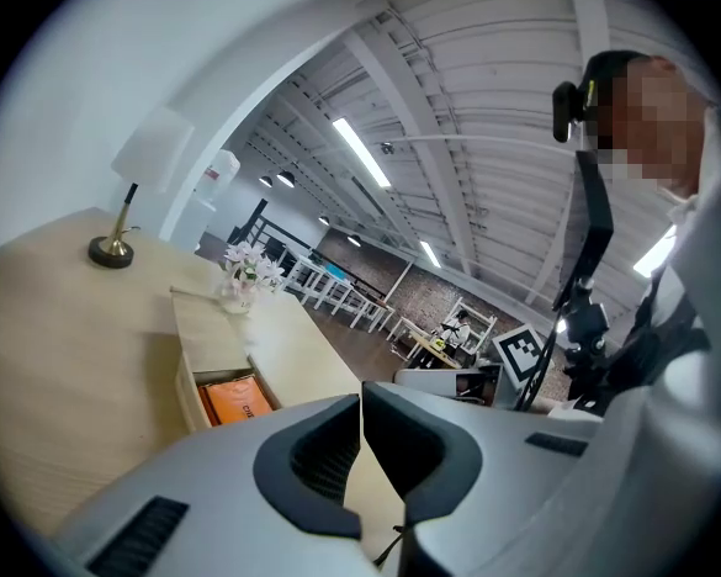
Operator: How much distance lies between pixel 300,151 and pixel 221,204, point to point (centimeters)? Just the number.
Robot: 241
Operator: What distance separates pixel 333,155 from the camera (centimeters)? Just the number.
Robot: 346
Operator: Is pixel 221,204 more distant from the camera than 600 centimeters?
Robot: Nope
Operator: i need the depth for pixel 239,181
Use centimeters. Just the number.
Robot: 408
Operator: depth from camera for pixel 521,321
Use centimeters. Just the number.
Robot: 366
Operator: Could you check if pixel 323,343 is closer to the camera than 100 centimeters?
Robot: Yep
